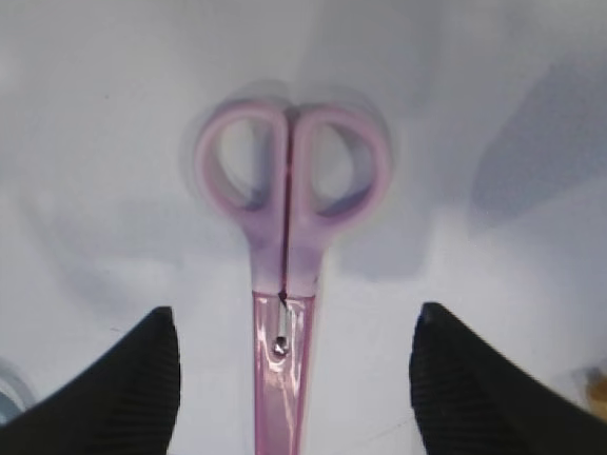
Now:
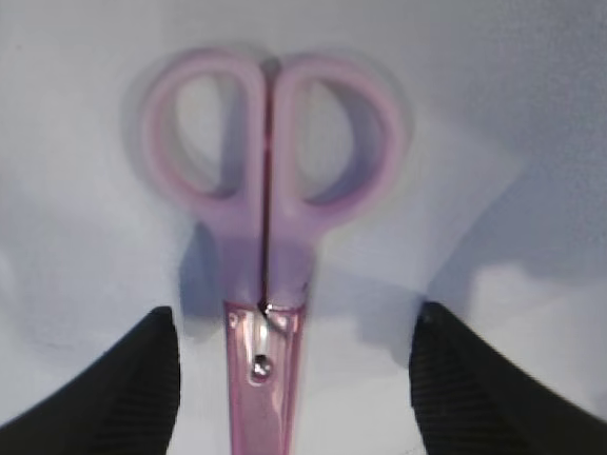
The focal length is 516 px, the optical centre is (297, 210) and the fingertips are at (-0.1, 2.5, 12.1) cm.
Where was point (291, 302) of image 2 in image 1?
[305, 292]
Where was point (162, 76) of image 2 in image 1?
[211, 120]
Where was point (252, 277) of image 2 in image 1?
[275, 272]
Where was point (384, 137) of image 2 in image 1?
[375, 166]
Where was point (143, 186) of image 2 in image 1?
[194, 203]
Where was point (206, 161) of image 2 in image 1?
[242, 184]
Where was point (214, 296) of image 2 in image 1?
[246, 288]
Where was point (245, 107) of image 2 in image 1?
[272, 143]
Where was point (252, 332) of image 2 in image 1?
[274, 317]
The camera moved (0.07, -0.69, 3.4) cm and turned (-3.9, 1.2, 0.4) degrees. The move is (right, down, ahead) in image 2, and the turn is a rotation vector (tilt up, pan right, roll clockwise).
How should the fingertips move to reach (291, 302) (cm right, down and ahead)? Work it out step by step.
In image 1: (305, 292)
Lens distortion: small
Corrected for the turn = (305, 292) rotated by (3.9, -1.2, -0.4) degrees = (295, 256)
Disparity in y = 256 - 302 = -46 px
Pixels from centre = 256 - 210 = 46 px
Depth = (focal length * move down - pixels from centre * move ahead) / disparity = (516 * (-0.69) - 46 * 3.4) / (-46) = (-356.04 - 156.4) / (-46) = -512.44 / (-46) = 11.1 cm
Right of the camera = (x - centre x) * depth / focal length = (291 - 297) * 11.1 / 516 = -0.1 cm
Down from the camera = (y - centre y) * depth / focal length = (302 - 210) * 11.1 / 516 = 2.0 cm
From the fingertips = (right, down, depth) - fingertips = (-0.1, 2.0, 11.1) - (-0.1, 2.5, 12.1) = (0.0, -0.5, -1.0) cm
Would the fingertips close on that exact spot? yes
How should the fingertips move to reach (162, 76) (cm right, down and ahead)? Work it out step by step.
In image 1: (211, 120)
Lens distortion: small
Corrected for the turn = (211, 120) rotated by (3.9, -1.2, -0.4) degrees = (198, 84)
Disparity in x = 198 - 162 = 36 px
Pixels from centre = 198 - 297 = -99 px
Depth = (focal length * move right - pixels from centre * move ahead) / disparity = (516 * 0.07 - (-99) * 3.4) / 36 = (36.12 - (-336.6)) / 36 = 372.72 / 36 = 10.4 cm
Right of the camera = (x - centre x) * depth / focal length = (162 - 297) * 10.4 / 516 = -2.7 cm
Down from the camera = (y - centre y) * depth / focal length = (76 - 210) * 10.4 / 516 = -2.7 cm
From the fingertips = (right, down, depth) - fingertips = (-2.7, -2.7, 10.4) - (-0.1, 2.5, 12.1) = (-2.6, -5.2, -1.7) cm
Would the fingertips close on that exact spot? no
